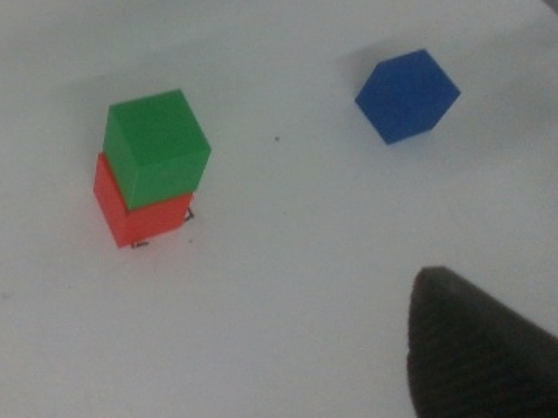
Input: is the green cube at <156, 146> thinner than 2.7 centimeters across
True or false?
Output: false
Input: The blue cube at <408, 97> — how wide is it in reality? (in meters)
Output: 0.066 meters
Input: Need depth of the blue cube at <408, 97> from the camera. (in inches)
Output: 21.5 inches
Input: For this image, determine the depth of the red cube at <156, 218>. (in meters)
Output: 0.471 meters
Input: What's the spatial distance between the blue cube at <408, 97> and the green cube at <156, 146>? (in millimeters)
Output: 235 millimeters
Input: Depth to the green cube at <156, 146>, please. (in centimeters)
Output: 41.4 centimeters
